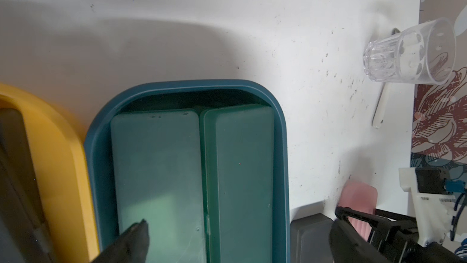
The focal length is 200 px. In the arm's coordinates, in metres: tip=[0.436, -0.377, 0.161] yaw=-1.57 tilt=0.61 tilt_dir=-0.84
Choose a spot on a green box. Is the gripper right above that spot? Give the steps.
Green box: pixel (243, 180)
Where the gripper would land: (193, 173)
Error right in the image ≈ 0.043 m
Error up in the image ≈ -0.010 m
Image right, in the arm's axes = (cos(yaw), sin(yaw)) = (cos(-1.57), sin(-1.57)) = (0.001, -1.000)
Image up, in the arm's axes = (-sin(yaw), cos(yaw)) = (1.000, 0.001)
Move = error right × image right + error up × image up = 0.043 × (0.001, -1.000) + (-0.010) × (1.000, 0.001) = (-0.010, -0.043) m
New position = tip + move = (0.436, -0.377) + (-0.010, -0.043) = (0.426, -0.420) m
Length of the move = √((-0.010)² + (-0.043)²) = 0.044 m
Lined up (within 0.02 m)? 0.044 ≥ 0.02, so no
